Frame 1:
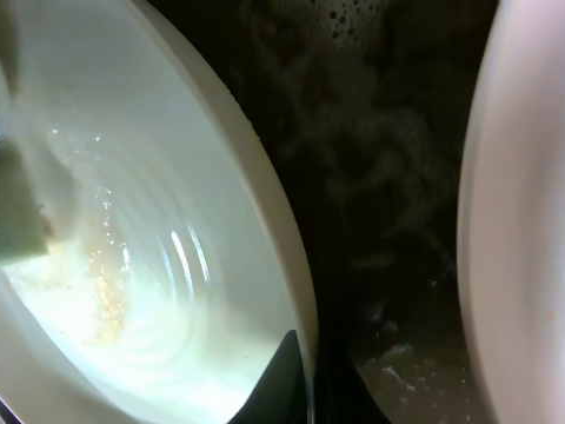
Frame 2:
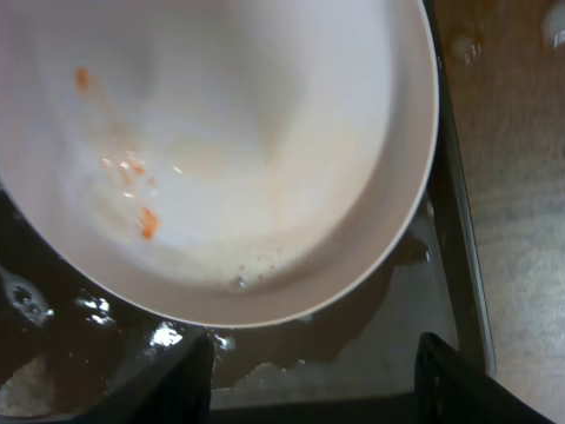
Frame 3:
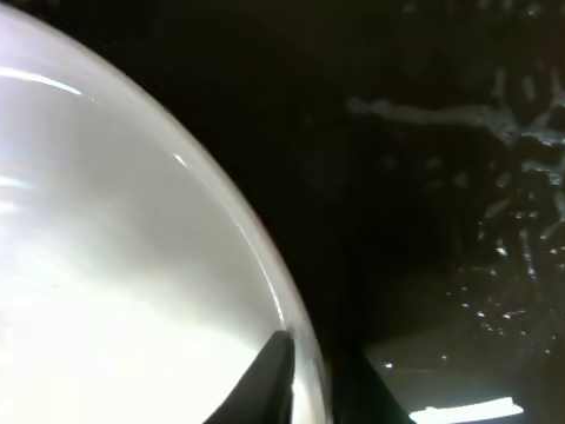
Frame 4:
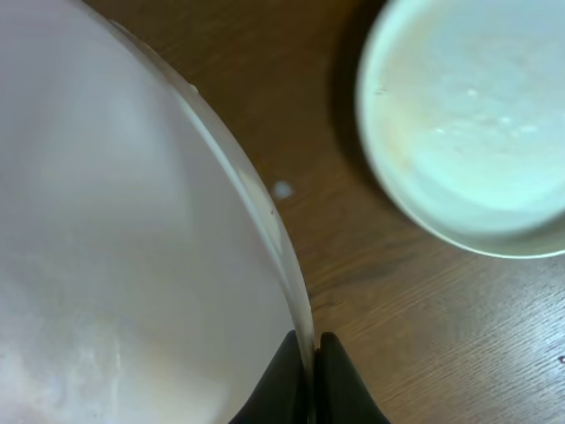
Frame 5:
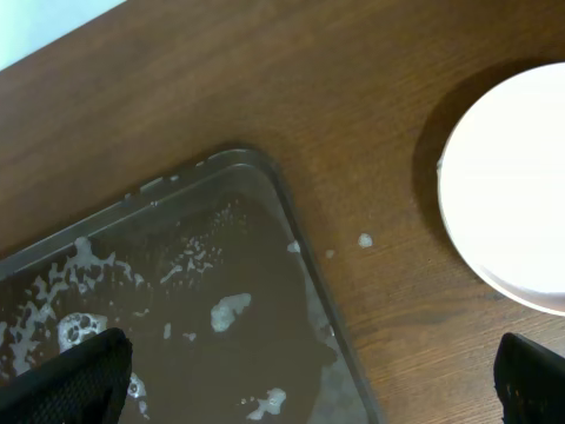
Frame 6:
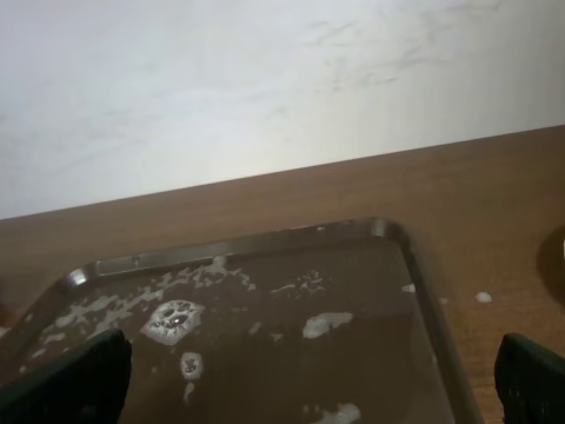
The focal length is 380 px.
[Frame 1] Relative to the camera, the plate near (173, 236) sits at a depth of eleven centimetres.
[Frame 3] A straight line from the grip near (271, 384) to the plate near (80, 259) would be seven centimetres long.
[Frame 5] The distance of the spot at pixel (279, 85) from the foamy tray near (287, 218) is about thirteen centimetres.
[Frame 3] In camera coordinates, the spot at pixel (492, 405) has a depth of nine centimetres.
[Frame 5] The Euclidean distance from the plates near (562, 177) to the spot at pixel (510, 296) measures ten centimetres.
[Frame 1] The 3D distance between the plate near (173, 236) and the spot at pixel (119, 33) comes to five centimetres.
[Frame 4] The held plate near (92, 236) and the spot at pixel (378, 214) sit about seventeen centimetres from each other.
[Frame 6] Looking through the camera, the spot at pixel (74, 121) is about sixty-three centimetres away.
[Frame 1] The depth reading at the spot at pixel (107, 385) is seventeen centimetres.
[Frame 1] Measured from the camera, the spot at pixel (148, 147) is ten centimetres away.
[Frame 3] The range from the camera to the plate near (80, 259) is eleven centimetres.
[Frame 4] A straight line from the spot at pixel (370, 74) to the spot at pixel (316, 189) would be eight centimetres long.
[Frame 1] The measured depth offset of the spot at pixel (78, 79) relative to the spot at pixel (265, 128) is two centimetres.
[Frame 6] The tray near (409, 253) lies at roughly thirty-seven centimetres from the camera.
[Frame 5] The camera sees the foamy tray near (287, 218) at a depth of thirty-four centimetres.
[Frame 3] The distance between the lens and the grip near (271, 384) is seven centimetres.
